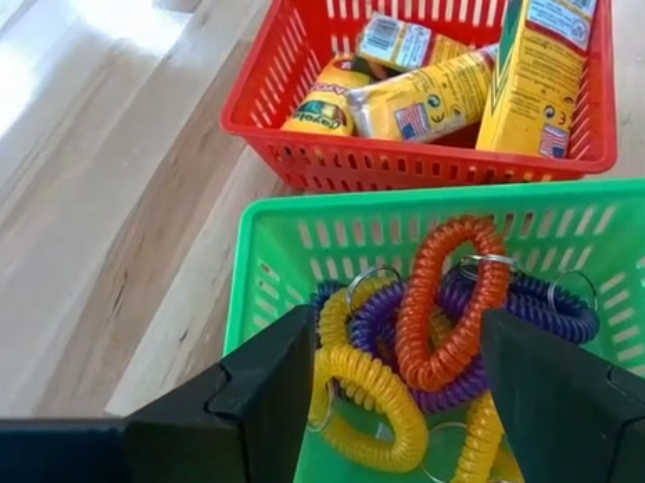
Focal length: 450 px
**Which is nearer to the camera, would you say: the yellow packet @ [418, 106] or the red basket @ [311, 28]?**
The yellow packet.

**I'd like to know the width of the yellow packet @ [418, 106]. In cm, please.**
3.0 cm.

**Find the depth of the green basket @ [609, 228]. In cm, please.**
16.7 cm.

**Based on this photo, what's the distance between the yellow packet @ [418, 106] and the green basket @ [609, 228]? In cm, please.**
8.9 cm.

**How long is the yellow packet @ [418, 106] please? In cm, please.**
6.0 cm.

